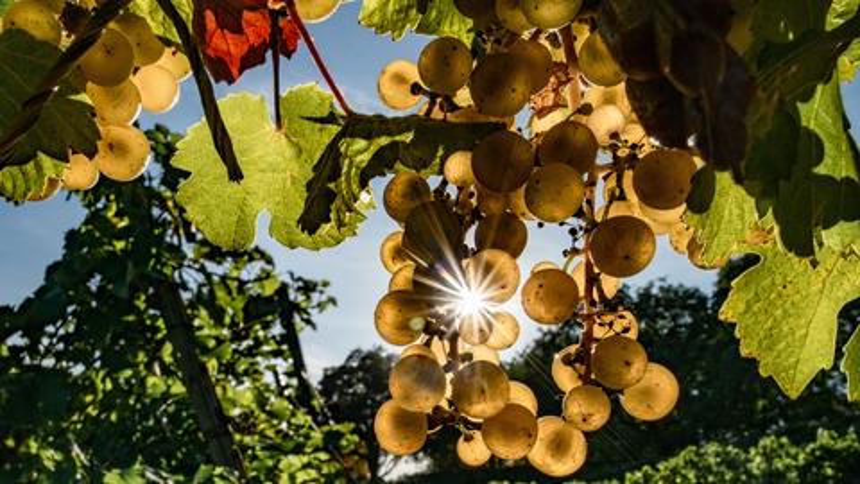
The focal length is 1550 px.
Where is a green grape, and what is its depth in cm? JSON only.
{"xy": [622, 246], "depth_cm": 35.0}
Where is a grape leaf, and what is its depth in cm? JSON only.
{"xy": [378, 158], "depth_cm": 38.4}
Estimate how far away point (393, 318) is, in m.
0.35
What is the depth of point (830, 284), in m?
0.39
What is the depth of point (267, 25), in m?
0.40
